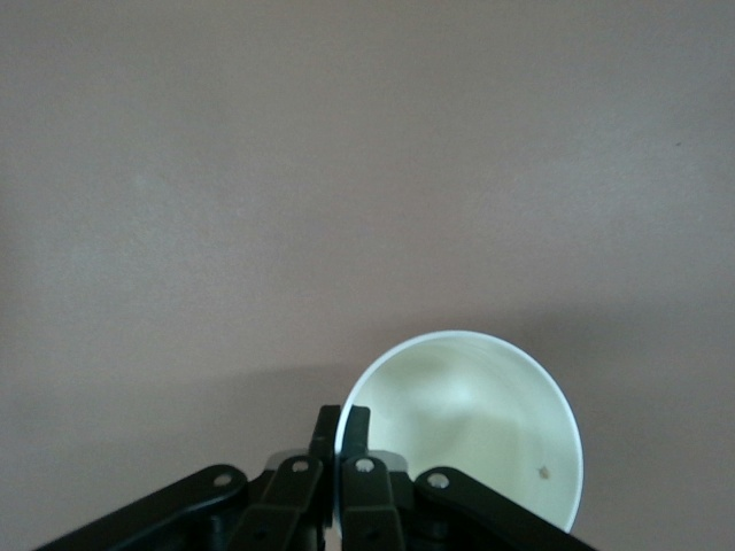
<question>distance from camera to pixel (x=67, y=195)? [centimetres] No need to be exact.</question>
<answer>27 centimetres</answer>
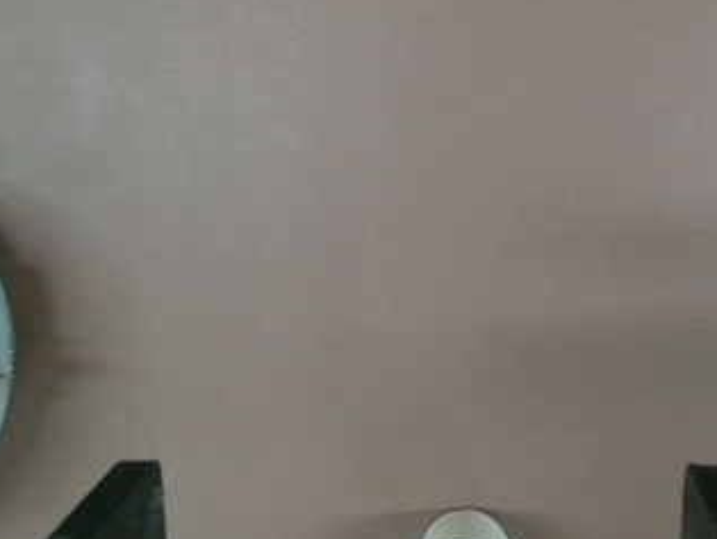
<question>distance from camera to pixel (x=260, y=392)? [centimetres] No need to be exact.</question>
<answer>59 centimetres</answer>
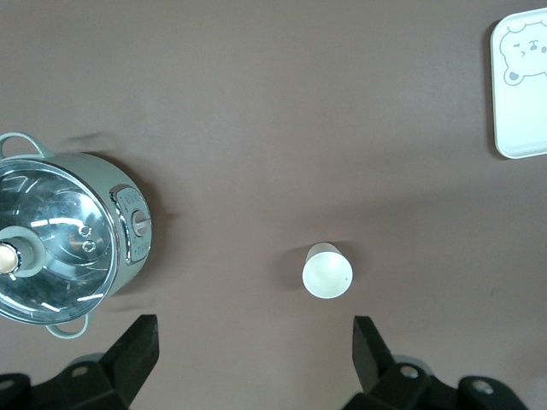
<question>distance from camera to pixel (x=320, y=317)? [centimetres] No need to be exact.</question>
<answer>61 centimetres</answer>
